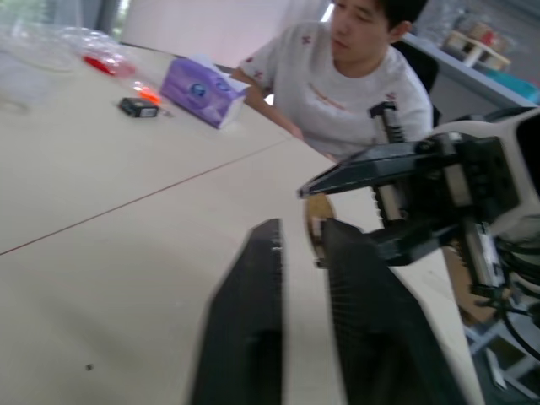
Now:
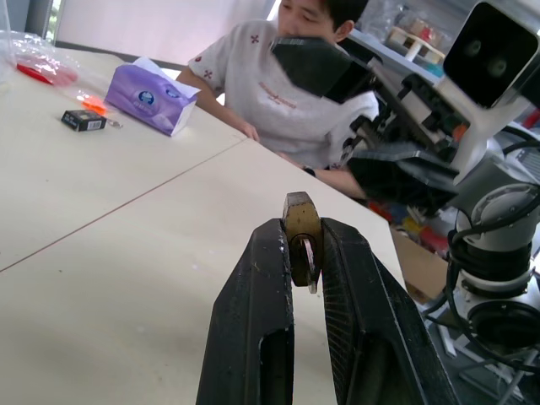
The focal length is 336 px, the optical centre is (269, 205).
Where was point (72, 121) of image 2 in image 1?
[128, 108]
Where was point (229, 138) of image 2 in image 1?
[274, 136]
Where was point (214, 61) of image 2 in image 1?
[265, 61]
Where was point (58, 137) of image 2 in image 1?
[114, 121]
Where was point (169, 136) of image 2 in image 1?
[216, 128]
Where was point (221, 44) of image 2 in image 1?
[272, 45]
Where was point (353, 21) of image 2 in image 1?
[409, 22]
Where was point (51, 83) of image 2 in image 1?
[112, 74]
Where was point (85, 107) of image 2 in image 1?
[141, 96]
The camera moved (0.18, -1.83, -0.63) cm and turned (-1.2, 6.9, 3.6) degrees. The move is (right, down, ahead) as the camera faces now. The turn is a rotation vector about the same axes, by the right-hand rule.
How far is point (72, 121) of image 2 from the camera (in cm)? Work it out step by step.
Match in image 1: (128, 108)
Lens distortion: small
With the camera's turn undone = (128, 108) rotated by (1.2, -6.9, -3.6) degrees = (70, 105)
Shift in y = 105 - 121 = -16 px
Pixels from centre = 105 - 205 = -100 px
Depth = (focal length * move down - pixels from centre * move ahead) / shift = (336 * (-1.83) - (-100) * (-0.63)) / (-16) = (-614.88 - 63) / (-16) = -677.88 / (-16) = 42.4 cm
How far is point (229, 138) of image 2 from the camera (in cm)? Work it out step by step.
Match in image 1: (274, 136)
Lens distortion: small
With the camera's turn undone = (274, 136) rotated by (1.2, -6.9, -3.6) degrees = (229, 129)
Shift in y = 129 - 138 = -9 px, too small to triangulate
Depth: about 70.9 cm
